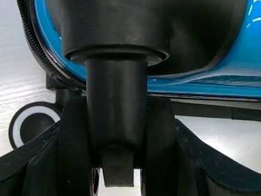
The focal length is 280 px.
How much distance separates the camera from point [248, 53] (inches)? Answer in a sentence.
It's about 4.6 in away.
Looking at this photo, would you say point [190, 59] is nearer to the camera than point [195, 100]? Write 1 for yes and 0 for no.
1
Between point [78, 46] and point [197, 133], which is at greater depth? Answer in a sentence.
Point [197, 133] sits farther back.
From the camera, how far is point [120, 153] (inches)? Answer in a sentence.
The depth is 4.2 in.
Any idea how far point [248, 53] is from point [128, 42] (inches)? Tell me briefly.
Somewhere around 2.2 in.
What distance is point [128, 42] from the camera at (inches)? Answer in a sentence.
I'd say 3.5 in.
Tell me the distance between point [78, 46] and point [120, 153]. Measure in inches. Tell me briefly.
About 1.7 in.
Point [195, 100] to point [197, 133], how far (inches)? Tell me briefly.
Around 5.9 in.
